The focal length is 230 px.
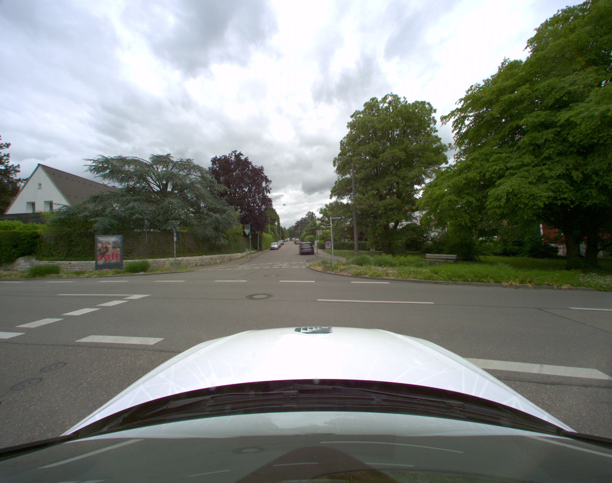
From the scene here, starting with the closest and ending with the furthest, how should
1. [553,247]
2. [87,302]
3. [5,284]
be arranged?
[87,302] → [5,284] → [553,247]

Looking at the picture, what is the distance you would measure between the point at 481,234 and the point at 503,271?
7.95 meters

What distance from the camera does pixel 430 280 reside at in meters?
9.12

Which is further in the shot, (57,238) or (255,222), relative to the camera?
(255,222)

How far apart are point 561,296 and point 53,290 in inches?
686

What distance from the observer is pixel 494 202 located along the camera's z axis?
34.9 feet

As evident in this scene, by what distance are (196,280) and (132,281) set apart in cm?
314

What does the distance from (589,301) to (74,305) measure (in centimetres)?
1375

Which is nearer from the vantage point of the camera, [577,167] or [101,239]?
[577,167]

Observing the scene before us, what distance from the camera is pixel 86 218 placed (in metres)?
17.0

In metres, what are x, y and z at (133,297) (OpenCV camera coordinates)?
(-5.46, 1.76, 7.08)

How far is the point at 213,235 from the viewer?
72.0 feet

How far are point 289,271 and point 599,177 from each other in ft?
46.2

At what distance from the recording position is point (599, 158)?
353 inches

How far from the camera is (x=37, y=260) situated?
16671mm

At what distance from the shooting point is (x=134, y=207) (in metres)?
17.2

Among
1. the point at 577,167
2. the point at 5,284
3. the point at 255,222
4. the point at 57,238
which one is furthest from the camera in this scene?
the point at 255,222

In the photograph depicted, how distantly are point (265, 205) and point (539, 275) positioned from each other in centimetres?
3526

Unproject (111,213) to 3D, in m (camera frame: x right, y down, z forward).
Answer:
(-14.81, -1.95, 17.05)

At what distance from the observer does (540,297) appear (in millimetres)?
6546

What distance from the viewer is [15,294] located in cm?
827

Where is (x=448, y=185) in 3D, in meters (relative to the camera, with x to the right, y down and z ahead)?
(7.67, -3.02, 12.73)

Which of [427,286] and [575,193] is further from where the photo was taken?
[575,193]
